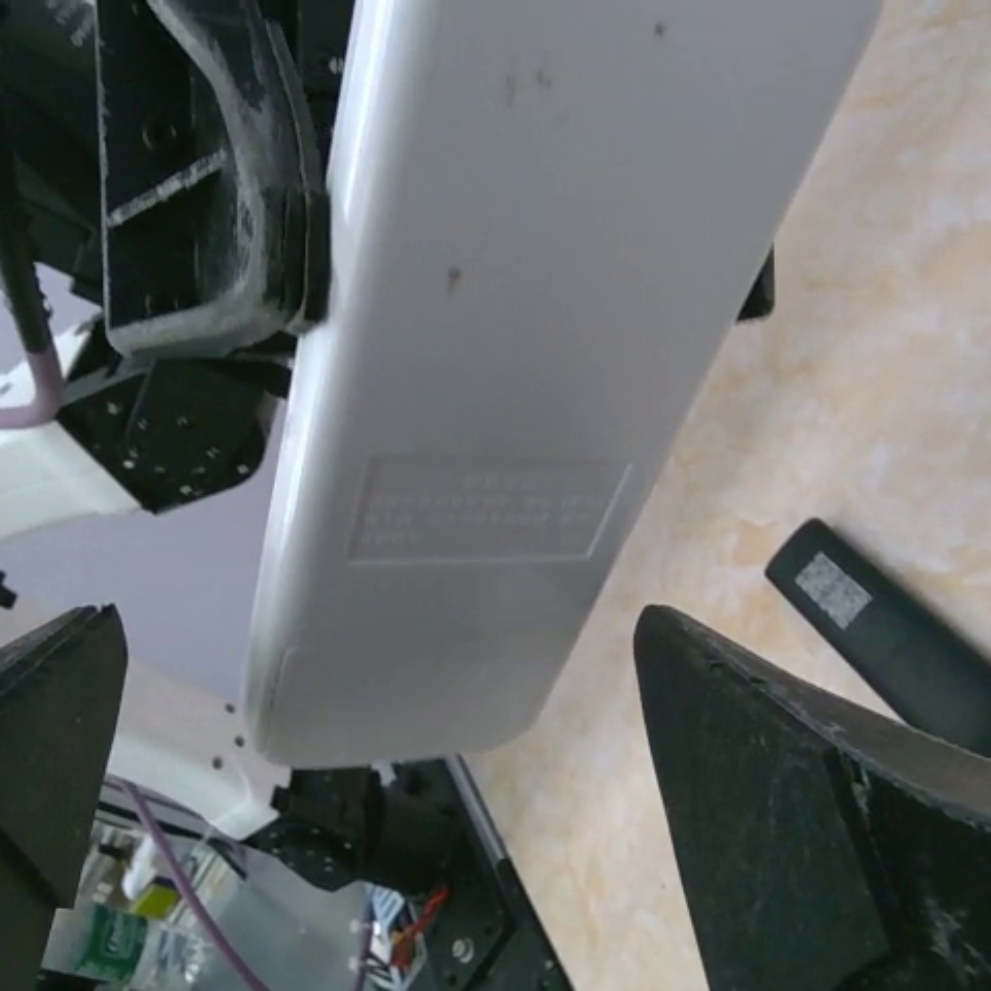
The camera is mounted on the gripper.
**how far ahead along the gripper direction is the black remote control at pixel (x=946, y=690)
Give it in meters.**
0.085 m or so.

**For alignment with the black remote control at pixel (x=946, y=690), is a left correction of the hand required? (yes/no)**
no

